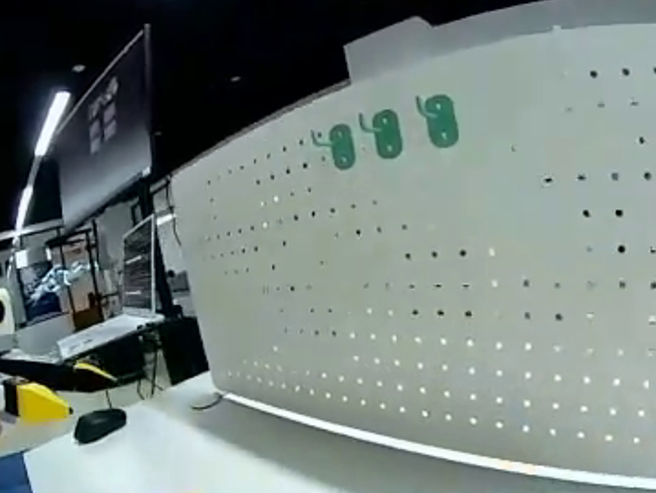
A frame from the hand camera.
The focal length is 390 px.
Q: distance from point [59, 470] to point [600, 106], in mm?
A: 721 millimetres
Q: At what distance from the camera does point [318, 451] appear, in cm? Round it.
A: 39 centimetres
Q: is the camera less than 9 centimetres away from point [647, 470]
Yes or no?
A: no
